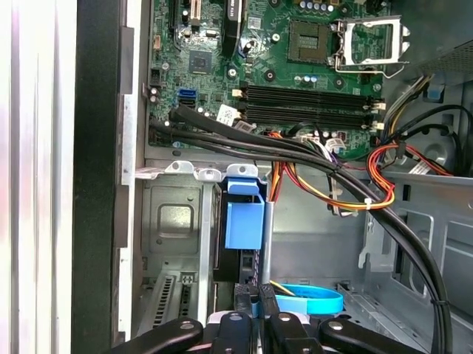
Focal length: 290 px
[request] If a point cloud filter discards everything beyond a cutoff distance, which of the small square chip located at (x=199, y=59) or the blue bracket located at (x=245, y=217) could survive while the other is cut?
[reply] The blue bracket
[request] Is the sign of range_to(the small square chip located at (x=199, y=59)) minus range_to(the blue bracket) negative or positive?
[reply] Positive
